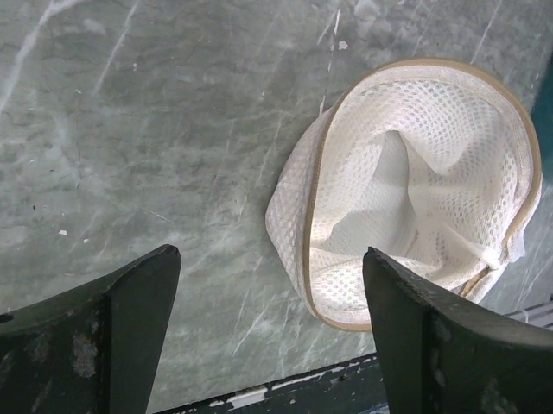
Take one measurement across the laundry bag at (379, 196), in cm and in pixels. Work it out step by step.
Actual size: about 17.2 cm
Endpoints: (266, 226), (539, 154)
Size in the image = sqrt((539 - 266)^2 + (226 - 154)^2) = 282 px
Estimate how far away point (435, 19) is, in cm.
30.8
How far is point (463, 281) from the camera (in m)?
0.231
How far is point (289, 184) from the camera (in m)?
0.204
